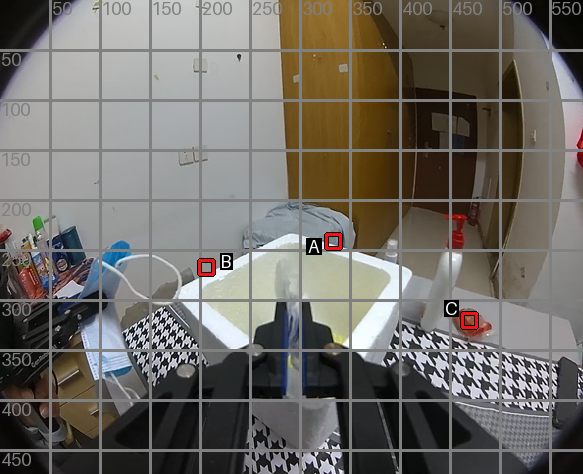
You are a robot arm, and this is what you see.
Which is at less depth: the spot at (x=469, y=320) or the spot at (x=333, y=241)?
the spot at (x=469, y=320)

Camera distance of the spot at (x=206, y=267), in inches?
about 50.7 inches

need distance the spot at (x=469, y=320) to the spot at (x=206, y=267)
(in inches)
about 51.4 inches

